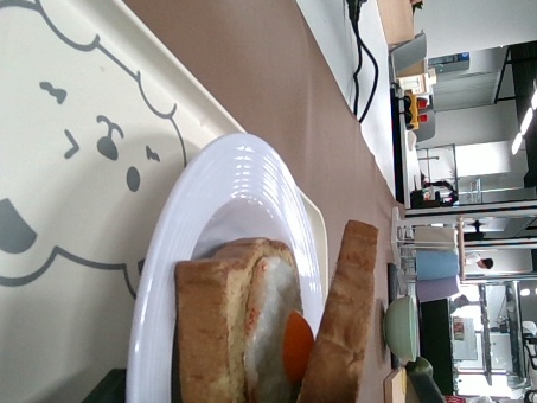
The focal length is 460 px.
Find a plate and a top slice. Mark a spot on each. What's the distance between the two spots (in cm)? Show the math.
Plate: at (213, 197), depth ≈ 18.4 cm
Top slice: at (332, 373), depth ≈ 15.3 cm
Gap in the image plane ≈ 7.6 cm
Depth gap = 18.4 − 15.3 = 3.1 cm
Straight-line distance = √(gap in the image plane² + depth gap²) = √(7.6² + 3.1²) = 8.2 cm
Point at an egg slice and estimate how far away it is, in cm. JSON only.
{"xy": [272, 347], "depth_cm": 19.5}
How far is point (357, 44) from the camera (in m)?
0.880
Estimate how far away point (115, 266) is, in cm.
17.9
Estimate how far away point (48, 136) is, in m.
0.152
